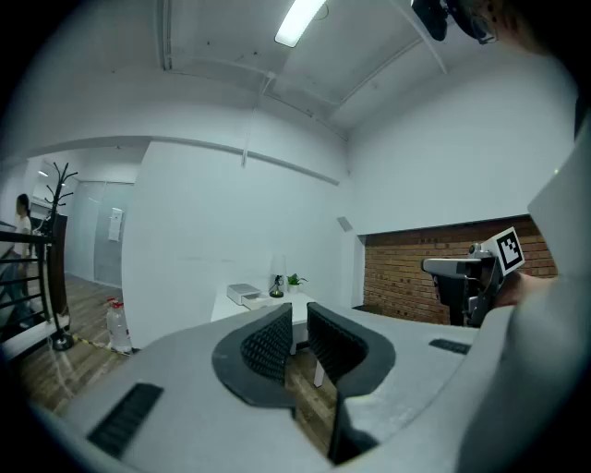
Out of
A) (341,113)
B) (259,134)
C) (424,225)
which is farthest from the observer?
(341,113)

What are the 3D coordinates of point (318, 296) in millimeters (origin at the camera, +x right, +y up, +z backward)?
(260, -727, -1584)

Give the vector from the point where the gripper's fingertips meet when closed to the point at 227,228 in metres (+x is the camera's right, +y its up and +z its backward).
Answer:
(-0.639, 0.118, -1.093)

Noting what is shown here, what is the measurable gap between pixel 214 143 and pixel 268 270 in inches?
54.57

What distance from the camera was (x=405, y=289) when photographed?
1.219m

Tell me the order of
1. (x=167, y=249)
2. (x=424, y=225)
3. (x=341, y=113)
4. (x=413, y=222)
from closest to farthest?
(x=167, y=249) → (x=424, y=225) → (x=413, y=222) → (x=341, y=113)

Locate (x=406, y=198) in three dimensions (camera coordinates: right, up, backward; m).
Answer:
(1.155, 0.393, -1.212)

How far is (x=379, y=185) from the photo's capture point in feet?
4.894

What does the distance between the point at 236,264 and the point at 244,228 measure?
344 mm

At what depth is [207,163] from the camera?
114.0 cm

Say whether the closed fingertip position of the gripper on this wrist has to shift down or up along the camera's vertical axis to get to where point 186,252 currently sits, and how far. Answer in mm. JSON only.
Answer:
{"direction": "down", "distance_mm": 95}

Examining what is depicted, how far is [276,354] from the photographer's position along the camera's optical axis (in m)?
0.078

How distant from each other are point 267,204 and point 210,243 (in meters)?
0.667

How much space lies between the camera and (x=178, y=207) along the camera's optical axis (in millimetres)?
1011

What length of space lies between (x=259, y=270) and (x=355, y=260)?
3.882ft

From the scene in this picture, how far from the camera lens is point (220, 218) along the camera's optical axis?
1.179m

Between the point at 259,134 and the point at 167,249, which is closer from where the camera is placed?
the point at 167,249

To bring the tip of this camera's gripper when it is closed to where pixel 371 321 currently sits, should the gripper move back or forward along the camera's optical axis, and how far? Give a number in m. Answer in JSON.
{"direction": "back", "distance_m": 0.047}

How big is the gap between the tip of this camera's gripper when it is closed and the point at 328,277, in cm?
167.9

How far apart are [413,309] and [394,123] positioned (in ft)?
7.315

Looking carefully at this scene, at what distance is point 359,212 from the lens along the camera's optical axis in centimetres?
172.0

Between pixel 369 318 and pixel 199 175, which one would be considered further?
pixel 199 175

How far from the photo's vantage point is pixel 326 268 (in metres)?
1.671

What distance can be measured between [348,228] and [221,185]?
5.181 feet

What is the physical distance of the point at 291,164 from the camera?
59.85 inches

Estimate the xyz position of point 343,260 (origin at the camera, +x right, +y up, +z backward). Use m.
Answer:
(0.637, -0.341, -1.797)

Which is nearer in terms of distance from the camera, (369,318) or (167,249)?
(369,318)
